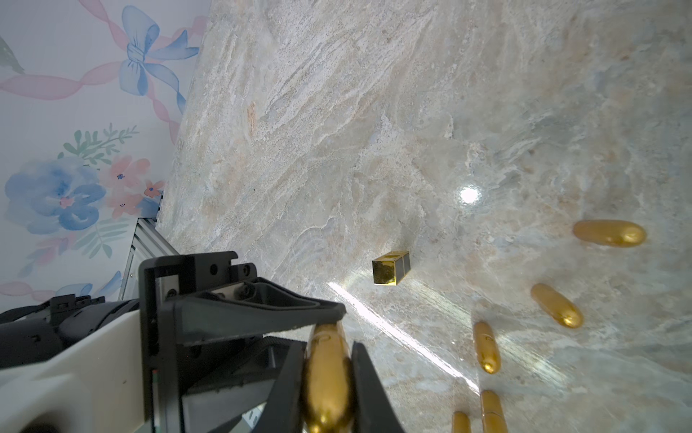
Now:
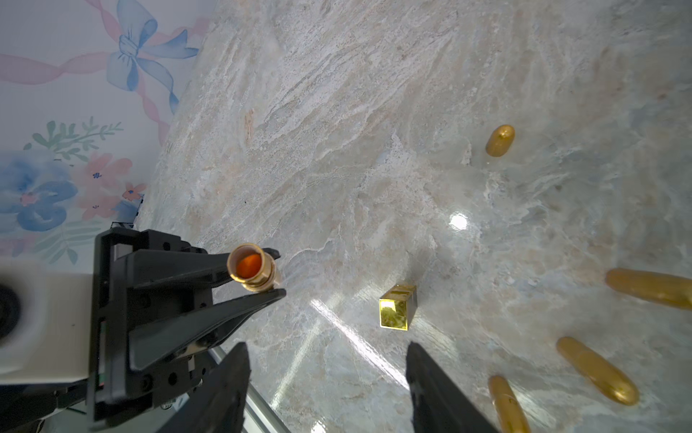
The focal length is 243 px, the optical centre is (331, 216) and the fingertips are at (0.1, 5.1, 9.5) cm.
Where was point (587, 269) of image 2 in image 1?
[557, 223]
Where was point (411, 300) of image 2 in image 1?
[401, 261]
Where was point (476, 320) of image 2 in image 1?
[461, 276]
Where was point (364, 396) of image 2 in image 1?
[369, 348]
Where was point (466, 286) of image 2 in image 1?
[452, 247]
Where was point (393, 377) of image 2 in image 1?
[392, 331]
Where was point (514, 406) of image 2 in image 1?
[490, 342]
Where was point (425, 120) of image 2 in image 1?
[410, 99]
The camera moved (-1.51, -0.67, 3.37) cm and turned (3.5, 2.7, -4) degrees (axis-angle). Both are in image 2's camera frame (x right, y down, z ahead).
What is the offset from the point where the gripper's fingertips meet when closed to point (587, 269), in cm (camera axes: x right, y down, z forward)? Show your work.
In image 1: (557, 223)
Lens distortion: small
Corrected for the turn = (557, 223) rotated by (-3.5, -2.7, 4) degrees = (536, 252)
Parallax in x = 536 - 587 = -51 px
Pixels from centre = 536 - 331 = 205 px
Depth = (focal length × move right - pixels from centre × move ahead) / parallax = (243 × (-1.51) - 205 × 3.37) / (-51) = (-366.93 - 690.85) / (-51) = -1057.78 / (-51) = 20.7 cm
Right of the camera ≈ 22.0 cm
Down from the camera ≈ 4.2 cm
From the fingertips = (right, down, depth) - fingertips = (22.0, 4.2, 20.7) - (0.1, 5.1, 9.5) = (21.9, -0.9, 11.2) cm
Between the fingers? no
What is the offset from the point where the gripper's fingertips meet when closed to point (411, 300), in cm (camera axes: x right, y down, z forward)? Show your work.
In image 1: (401, 261)
Lens distortion: small
Corrected for the turn = (401, 261) rotated by (-3.5, -2.7, 4) degrees = (386, 280)
Parallax in x = 386 - 411 = -25 px
Pixels from centre = 386 - 331 = 55 px
Depth = (focal length × move right - pixels from centre × move ahead) / parallax = (243 × (-1.51) - 55 × 3.37) / (-25) = (-366.93 - 185.35) / (-25) = -552.28 / (-25) = 22.1 cm
Right of the camera ≈ 7.3 cm
Down from the camera ≈ 7.1 cm
From the fingertips = (right, down, depth) - fingertips = (7.3, 7.1, 22.1) - (0.1, 5.1, 9.5) = (7.2, 2.0, 12.6) cm
Between the fingers? no
